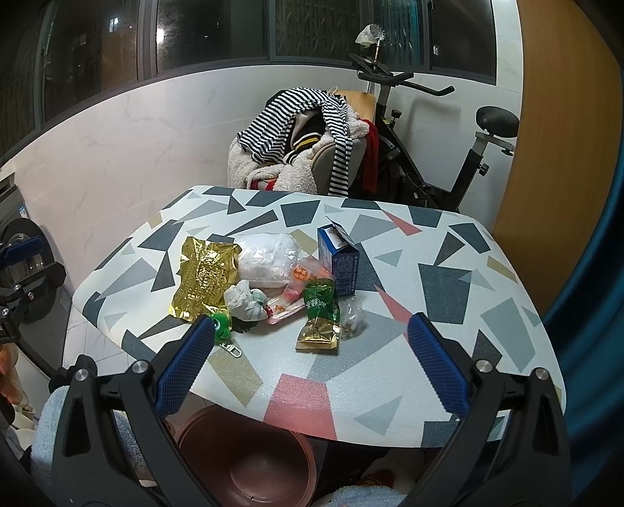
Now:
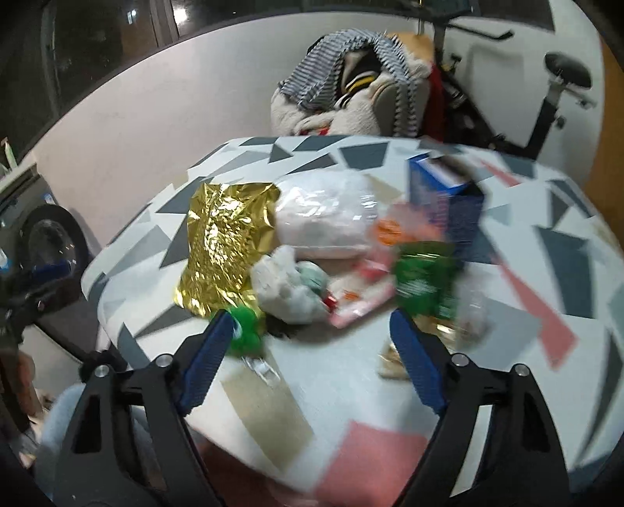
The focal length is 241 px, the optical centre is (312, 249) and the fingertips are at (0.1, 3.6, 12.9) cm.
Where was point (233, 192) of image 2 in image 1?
[213, 247]
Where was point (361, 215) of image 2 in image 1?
[286, 263]
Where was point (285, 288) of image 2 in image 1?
[245, 302]
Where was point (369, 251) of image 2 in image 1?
[290, 284]
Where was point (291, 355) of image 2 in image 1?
[247, 341]
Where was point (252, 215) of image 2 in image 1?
[225, 262]
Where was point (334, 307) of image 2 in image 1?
[271, 314]
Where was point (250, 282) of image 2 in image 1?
[223, 300]
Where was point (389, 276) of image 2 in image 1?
[300, 297]
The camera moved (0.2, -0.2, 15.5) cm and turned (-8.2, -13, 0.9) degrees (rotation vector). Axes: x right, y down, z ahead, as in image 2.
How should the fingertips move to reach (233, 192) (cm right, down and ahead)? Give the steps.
In image 1: (213, 247)
Lens distortion: too large to triangulate
Depth ~ 19.8 cm
Right of the camera ~ -6.9 cm
Down from the camera ~ -5.0 cm
Offset = (right, down, depth) - fingertips = (-6.9, -5.0, 19.8) - (0.1, 3.6, 12.9) = (-7.0, -8.6, 6.9) cm
Between the fingers? no
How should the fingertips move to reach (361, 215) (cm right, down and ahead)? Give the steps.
In image 1: (286, 263)
Lens distortion: small
Corrected for the turn = (286, 263) rotated by (8.2, 13, -0.9) degrees = (341, 228)
Shift in x = 341 - 361 = -20 px
Pixels from centre = 341 - 312 = 29 px
Depth = (focal length * move right - pixels from centre * move ahead) / shift = (241 * 0.2 - 29 * 15.5) / (-20) = (48.2 - 449.5) / (-20) = -401.3 / (-20) = 20.1 cm
Right of the camera = (x - centre x) * depth / focal length = (361 - 312) * 20.1 / 241 = 4.1 cm
Down from the camera = (y - centre y) * depth / focal length = (215 - 249) * 20.1 / 241 = -2.8 cm
Offset = (right, down, depth) - fingertips = (4.1, -2.8, 20.1) - (0.1, 3.6, 12.9) = (4.0, -6.4, 7.2) cm
Between the fingers? no
